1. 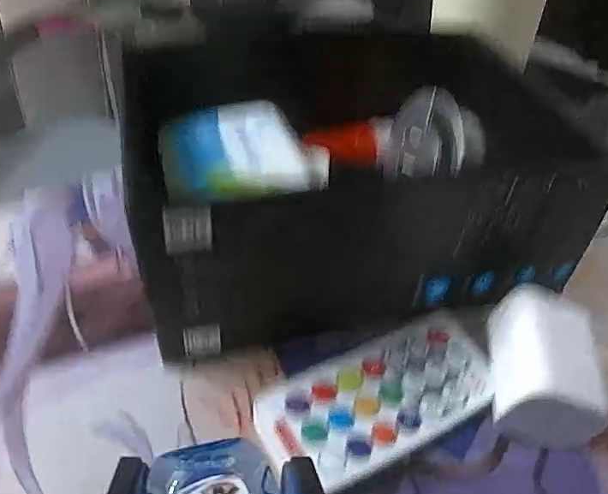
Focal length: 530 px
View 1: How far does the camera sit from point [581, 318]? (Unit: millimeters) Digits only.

173

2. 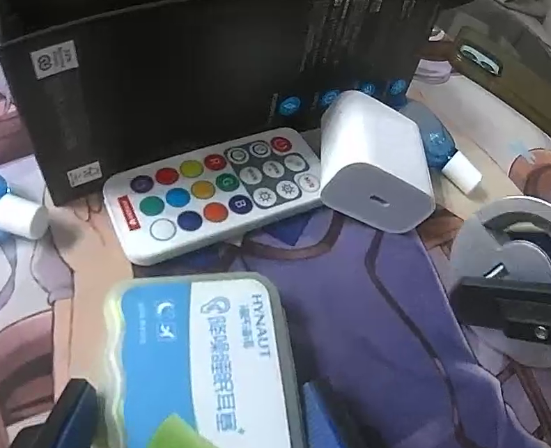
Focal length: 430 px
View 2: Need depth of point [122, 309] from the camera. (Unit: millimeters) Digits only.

110

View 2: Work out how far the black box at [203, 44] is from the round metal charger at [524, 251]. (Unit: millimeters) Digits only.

132

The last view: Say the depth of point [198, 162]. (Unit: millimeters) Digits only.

163

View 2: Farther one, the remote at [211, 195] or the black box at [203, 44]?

remote

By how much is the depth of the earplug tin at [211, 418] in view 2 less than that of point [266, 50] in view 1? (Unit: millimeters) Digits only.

125

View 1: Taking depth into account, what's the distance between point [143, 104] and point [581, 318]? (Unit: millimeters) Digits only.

194

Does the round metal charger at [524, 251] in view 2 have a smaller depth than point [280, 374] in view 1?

Yes

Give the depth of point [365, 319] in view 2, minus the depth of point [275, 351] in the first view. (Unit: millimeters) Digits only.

-41

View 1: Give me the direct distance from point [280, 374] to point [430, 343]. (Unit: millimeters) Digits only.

56

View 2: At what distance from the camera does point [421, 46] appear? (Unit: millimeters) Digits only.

175

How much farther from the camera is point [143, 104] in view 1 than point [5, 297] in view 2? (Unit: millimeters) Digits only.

91

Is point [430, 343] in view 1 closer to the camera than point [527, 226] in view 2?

No

